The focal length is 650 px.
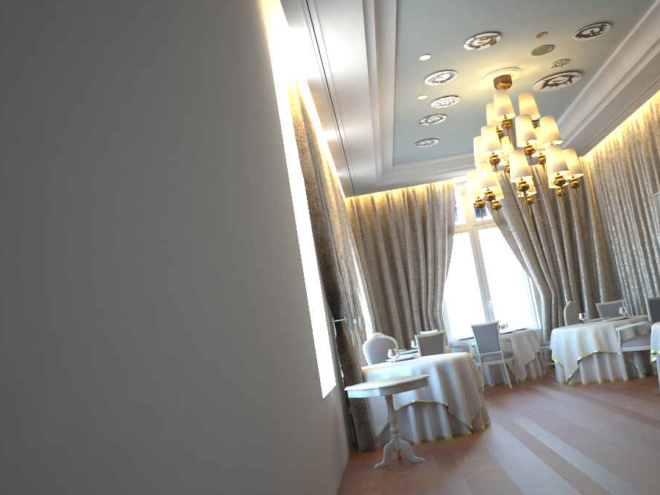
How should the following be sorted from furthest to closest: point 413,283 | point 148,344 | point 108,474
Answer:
point 413,283 → point 148,344 → point 108,474

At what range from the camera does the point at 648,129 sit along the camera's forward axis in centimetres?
1040

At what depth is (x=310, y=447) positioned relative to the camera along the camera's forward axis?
4360mm

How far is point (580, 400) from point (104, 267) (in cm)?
777

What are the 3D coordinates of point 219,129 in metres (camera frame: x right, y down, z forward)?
(-0.53, -0.57, 3.16)

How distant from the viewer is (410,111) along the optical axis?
9543 millimetres

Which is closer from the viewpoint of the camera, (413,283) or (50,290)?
(50,290)

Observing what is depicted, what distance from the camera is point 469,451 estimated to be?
619 centimetres

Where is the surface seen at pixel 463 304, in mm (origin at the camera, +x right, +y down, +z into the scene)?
(4083, 1749, 19885)

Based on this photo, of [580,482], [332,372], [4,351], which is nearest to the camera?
[4,351]

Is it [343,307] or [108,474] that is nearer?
[108,474]

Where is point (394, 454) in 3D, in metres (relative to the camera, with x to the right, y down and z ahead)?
(0.65, 2.10, 6.60)

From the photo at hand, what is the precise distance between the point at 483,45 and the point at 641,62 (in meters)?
2.40

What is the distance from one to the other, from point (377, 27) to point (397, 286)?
7614 mm

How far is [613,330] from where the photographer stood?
9486 millimetres

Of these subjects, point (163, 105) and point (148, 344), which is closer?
point (148, 344)

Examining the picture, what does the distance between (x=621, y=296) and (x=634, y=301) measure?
837mm

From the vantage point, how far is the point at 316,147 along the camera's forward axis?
7.82 meters

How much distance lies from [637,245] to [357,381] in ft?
22.8

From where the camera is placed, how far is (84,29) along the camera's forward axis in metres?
1.69

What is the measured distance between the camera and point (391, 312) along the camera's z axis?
43.1 ft

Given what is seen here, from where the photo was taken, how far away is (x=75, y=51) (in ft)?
5.26

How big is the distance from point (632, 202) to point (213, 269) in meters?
10.7
